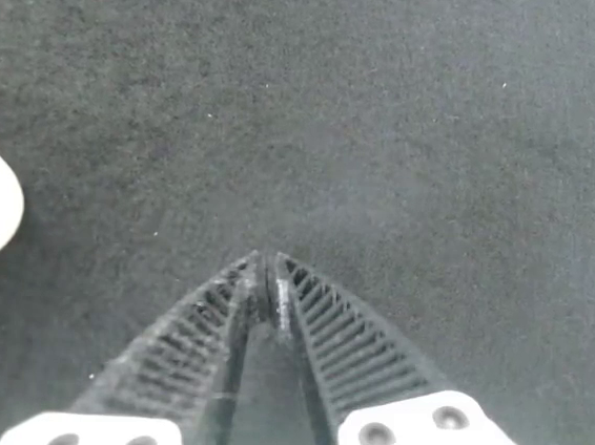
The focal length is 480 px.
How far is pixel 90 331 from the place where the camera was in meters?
0.14

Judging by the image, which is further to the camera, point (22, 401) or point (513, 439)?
point (513, 439)

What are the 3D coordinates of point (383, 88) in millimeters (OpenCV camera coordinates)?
(32, -50, 175)

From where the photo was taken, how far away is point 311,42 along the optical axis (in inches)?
6.81

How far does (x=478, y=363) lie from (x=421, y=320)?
0.98 inches

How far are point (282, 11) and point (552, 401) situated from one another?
6.65 inches

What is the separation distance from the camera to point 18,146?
0.489 ft

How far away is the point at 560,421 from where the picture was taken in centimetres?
16.8

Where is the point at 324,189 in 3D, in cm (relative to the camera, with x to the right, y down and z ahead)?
(0.9, -1.2, 16.5)

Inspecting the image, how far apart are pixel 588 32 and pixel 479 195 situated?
92 millimetres

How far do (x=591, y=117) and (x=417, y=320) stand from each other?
11.2 centimetres

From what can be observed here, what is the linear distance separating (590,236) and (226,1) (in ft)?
0.53

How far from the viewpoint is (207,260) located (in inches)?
6.07

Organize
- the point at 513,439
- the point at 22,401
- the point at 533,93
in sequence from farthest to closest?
1. the point at 533,93
2. the point at 513,439
3. the point at 22,401

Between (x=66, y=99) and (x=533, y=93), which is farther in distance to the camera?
(x=533, y=93)

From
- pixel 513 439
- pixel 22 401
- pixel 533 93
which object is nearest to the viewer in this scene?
pixel 22 401

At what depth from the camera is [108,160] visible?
0.15m

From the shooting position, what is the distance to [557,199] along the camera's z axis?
0.18 metres

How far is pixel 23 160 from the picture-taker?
0.15 meters

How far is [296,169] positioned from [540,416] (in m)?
0.12

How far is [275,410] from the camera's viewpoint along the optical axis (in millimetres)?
150

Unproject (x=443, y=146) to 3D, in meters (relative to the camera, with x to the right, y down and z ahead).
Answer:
(0.054, -0.028, 0.176)

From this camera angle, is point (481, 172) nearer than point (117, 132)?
No
